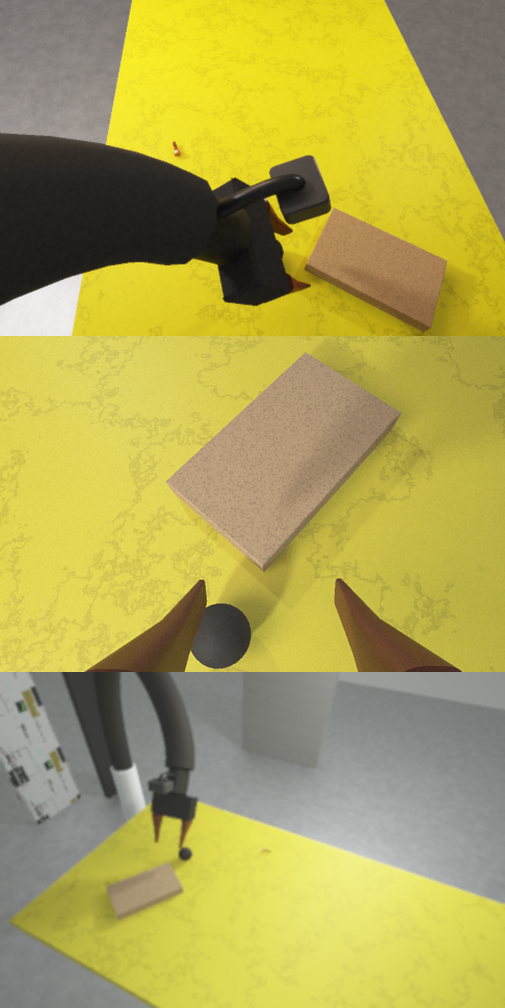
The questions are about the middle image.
Prompt: find the forward offset of the box from the fingertips along the gripper's pointing direction
[A] 0.063 metres
[B] 0.097 metres
Response: [B]

Prompt: find the forward offset of the ball from the fingertips along the gripper's pointing direction
Response: 0.007 metres

Prompt: Looking at the wrist camera feed, what's the up/down separation between the box and the gripper's pointing line?
[A] up by 0.058 metres
[B] down by 0.058 metres
Response: [A]

Prompt: For a straight-on approach to the ball, what lateral and vertical repositioning does the gripper need first?
[A] right by 0.028 metres; up by 0.034 metres
[B] right by 0.028 metres; down by 0.034 metres
[C] left by 0.028 metres; up by 0.034 metres
[D] left by 0.028 metres; down by 0.034 metres
Response: [D]

Prompt: Looking at the image, is the box situated on the gripper's left or right?
[A] left
[B] right
Response: [B]

